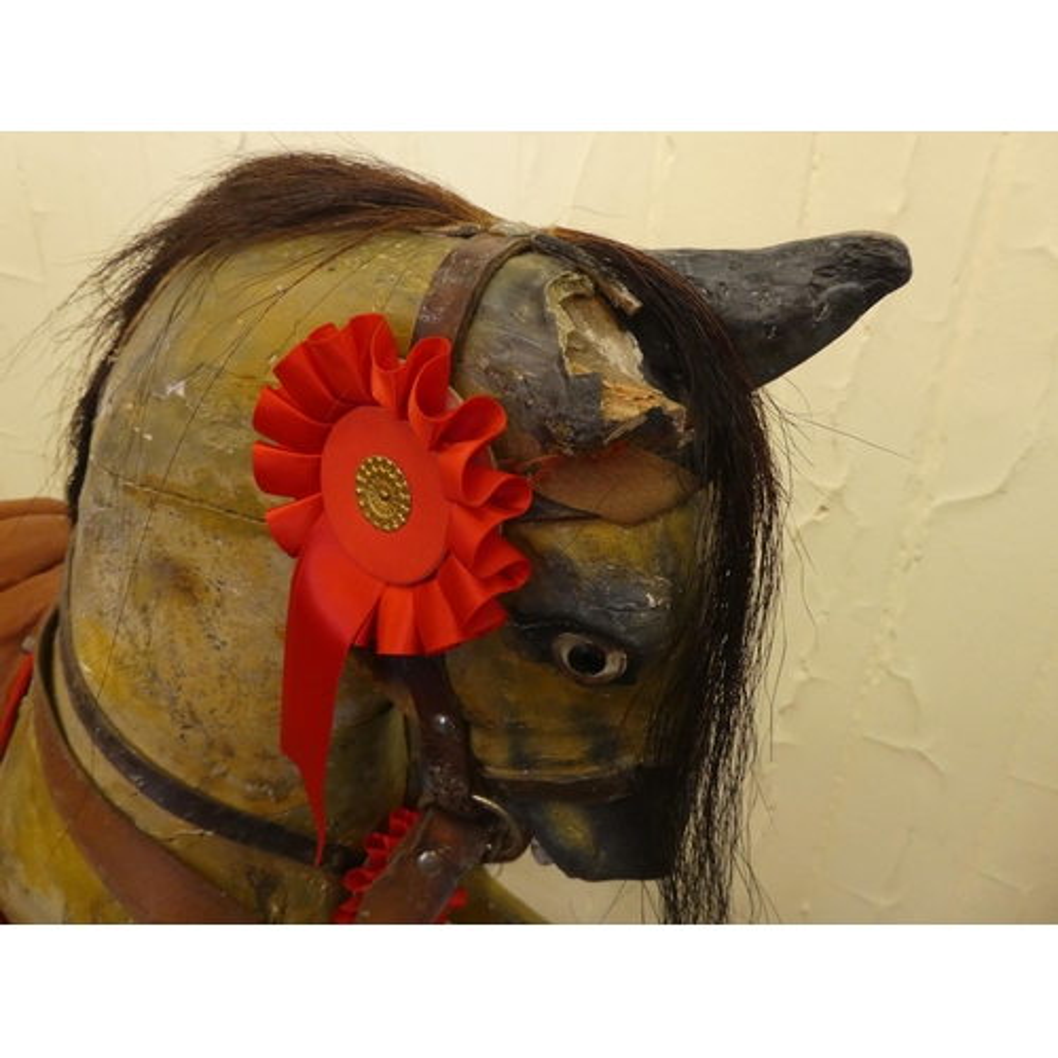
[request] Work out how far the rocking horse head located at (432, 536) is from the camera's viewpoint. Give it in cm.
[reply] 43.4 cm
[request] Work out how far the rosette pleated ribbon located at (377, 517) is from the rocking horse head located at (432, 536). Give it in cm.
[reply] 2.0 cm
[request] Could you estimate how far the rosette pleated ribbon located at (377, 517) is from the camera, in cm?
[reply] 44.1 cm
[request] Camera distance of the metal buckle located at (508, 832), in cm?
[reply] 51.1 cm
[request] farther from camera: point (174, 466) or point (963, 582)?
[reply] point (963, 582)
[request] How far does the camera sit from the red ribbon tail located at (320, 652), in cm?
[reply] 44.7 cm
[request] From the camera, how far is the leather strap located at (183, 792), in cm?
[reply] 48.3 cm
